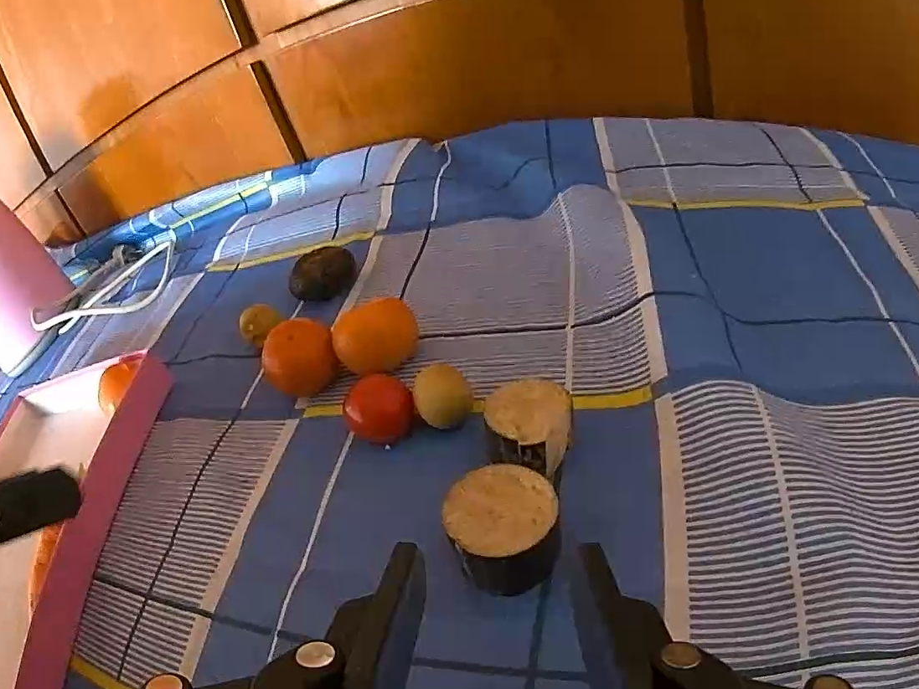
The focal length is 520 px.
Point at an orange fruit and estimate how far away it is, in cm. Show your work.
Location: (374, 336)
Edges: (334, 345), (417, 328)
Apparent size = sqrt((417 - 334)^2 + (345 - 328)^2) = 85 px
True size: about 4.0 cm
Depth = focal length * true size / apparent size = 520 * 4.0 / 85 = 24.5 cm
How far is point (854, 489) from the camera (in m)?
0.152
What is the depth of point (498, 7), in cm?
32.7
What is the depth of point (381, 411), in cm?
20.7
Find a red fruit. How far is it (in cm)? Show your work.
Location: (379, 403)
Edges: (368, 440), (390, 375)
Apparent size = sqrt((390 - 368)^2 + (440 - 375)^2) = 69 px
True size: about 2.8 cm
Depth = focal length * true size / apparent size = 520 * 2.8 / 69 = 21.1 cm
